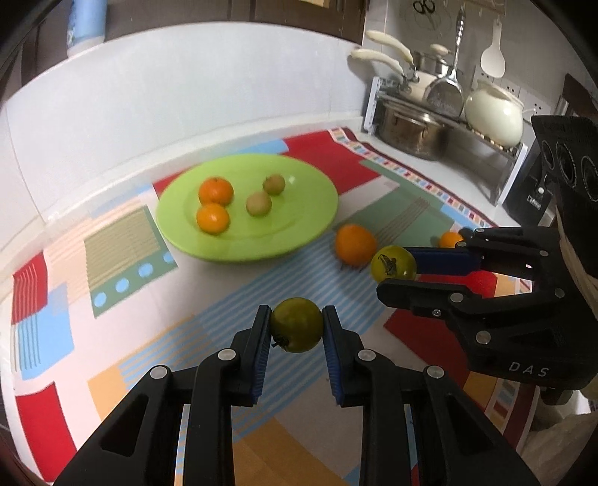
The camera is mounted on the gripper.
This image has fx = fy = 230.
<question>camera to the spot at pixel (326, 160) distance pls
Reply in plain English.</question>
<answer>Relative to the camera, the spot at pixel (326, 160) sits at a depth of 37.1 centimeters.</answer>
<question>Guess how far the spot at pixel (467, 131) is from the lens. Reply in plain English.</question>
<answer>Along the camera's viewing axis, the spot at pixel (467, 131) is 33.3 centimeters out.</answer>
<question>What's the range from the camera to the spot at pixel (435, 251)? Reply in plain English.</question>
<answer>The distance from the camera to the spot at pixel (435, 251) is 12.8 centimeters.</answer>
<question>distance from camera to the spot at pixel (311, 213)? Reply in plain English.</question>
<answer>The z-distance from the camera to the spot at pixel (311, 213) is 24.7 centimeters.</answer>
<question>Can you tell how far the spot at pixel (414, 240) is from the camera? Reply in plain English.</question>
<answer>Looking through the camera, the spot at pixel (414, 240) is about 25.1 centimeters away.</answer>
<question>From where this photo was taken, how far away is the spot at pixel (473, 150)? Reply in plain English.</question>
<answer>The spot at pixel (473, 150) lies at roughly 47.2 centimeters from the camera.</answer>
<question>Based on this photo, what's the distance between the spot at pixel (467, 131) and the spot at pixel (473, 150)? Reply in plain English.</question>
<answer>In the real scene, the spot at pixel (467, 131) and the spot at pixel (473, 150) are separated by 21.6 centimeters, point to point.</answer>
